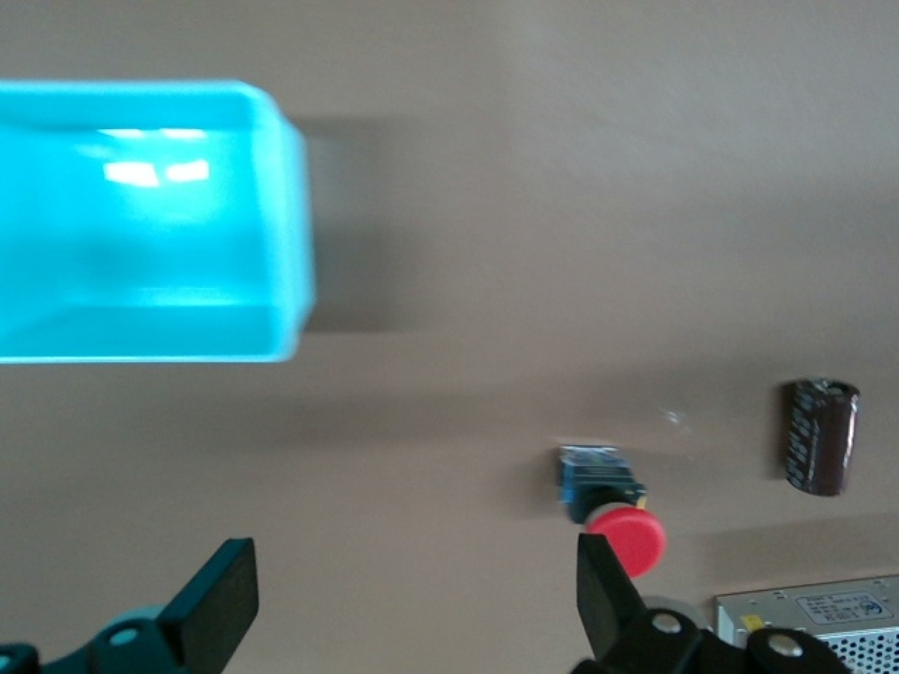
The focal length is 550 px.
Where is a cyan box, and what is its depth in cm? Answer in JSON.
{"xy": [142, 226], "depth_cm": 27.9}
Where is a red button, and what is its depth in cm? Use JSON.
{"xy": [621, 537], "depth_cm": 25.2}
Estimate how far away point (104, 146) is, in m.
0.268
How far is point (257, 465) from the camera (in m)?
0.318
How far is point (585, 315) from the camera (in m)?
0.298
